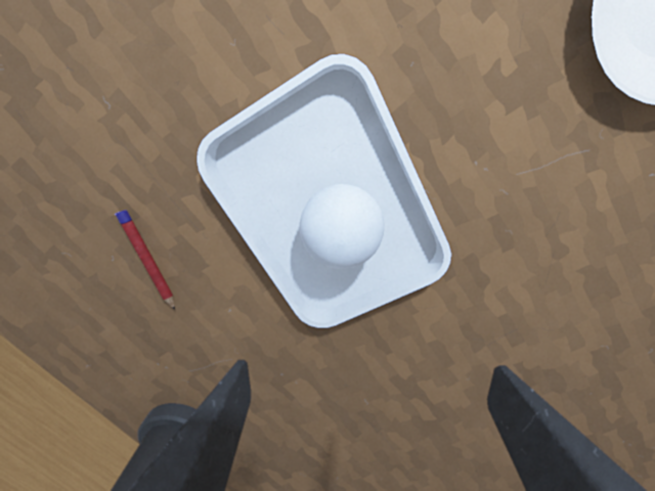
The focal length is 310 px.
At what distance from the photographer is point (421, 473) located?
1.318 feet

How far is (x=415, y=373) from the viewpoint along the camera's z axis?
0.34 meters

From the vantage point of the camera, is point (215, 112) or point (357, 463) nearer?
point (215, 112)

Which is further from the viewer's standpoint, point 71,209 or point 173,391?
point 173,391

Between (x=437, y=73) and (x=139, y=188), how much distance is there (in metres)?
0.27

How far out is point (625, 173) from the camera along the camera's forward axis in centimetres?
25.4

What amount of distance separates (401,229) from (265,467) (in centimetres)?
37.2

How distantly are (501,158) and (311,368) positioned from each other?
0.28m

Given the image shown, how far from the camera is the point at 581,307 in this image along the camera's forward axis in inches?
11.86

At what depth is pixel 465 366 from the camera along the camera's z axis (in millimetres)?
335

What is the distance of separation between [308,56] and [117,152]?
0.18 metres

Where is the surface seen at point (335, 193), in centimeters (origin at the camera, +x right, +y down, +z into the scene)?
(0.5, -3.7, 22.1)

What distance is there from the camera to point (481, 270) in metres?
0.29

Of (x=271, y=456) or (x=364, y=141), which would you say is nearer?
(x=364, y=141)

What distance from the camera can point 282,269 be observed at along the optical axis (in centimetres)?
29.5

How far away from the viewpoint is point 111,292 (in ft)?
1.05

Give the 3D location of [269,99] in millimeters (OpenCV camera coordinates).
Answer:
(-42, -105, 222)

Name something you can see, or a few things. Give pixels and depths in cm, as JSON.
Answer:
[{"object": "pen", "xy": [145, 256], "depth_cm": 29.4}, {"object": "tray", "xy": [310, 160], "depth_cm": 25.9}]
